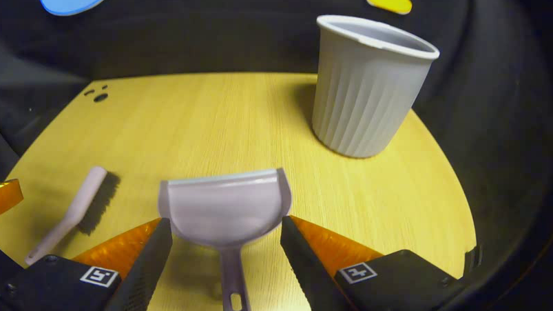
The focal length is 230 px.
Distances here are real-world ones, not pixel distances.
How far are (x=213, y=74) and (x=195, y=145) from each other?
0.32 meters

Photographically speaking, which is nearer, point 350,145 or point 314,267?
point 314,267

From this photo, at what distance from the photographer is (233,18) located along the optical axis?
43.8 cm

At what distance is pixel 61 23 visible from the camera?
28.5 centimetres

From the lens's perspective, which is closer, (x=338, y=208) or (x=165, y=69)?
(x=338, y=208)

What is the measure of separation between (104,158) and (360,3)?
2.423ft

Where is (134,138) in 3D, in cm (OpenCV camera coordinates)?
(-30.3, -3.6, 40.1)

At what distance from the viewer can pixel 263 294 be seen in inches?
9.44

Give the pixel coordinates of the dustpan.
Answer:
(226, 213)

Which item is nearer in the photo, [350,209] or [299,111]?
[350,209]

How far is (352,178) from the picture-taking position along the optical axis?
394 millimetres

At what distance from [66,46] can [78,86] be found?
0.620ft

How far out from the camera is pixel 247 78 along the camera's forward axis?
0.60m

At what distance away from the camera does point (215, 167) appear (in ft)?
1.25

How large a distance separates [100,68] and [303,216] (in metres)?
0.75

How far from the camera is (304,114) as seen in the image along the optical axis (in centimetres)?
51.3

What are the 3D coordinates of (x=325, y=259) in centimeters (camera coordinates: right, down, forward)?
(2.9, 6.2, 10.3)

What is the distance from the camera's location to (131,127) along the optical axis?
42.2 centimetres
